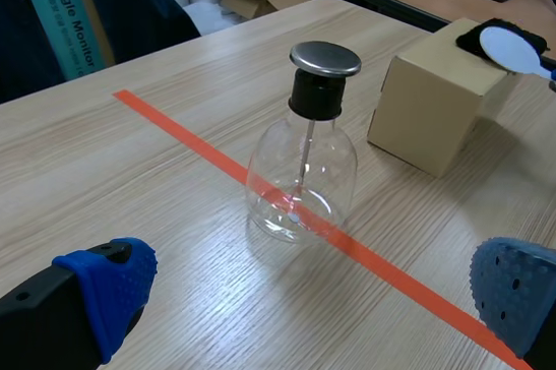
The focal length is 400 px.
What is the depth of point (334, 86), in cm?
27.1
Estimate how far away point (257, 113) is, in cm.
49.0
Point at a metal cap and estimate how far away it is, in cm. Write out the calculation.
Location: (323, 58)
Edge pixels: (291, 51), (360, 67)
Span in pixels = √((360 - 291)² + (67 - 51)²) = 71 px
Real span ≈ 4.7 cm
Distance from the camera = focal length · real span / span in pixels = 400 · 4.7 / 71 = 26.5 cm
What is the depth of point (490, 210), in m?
0.412
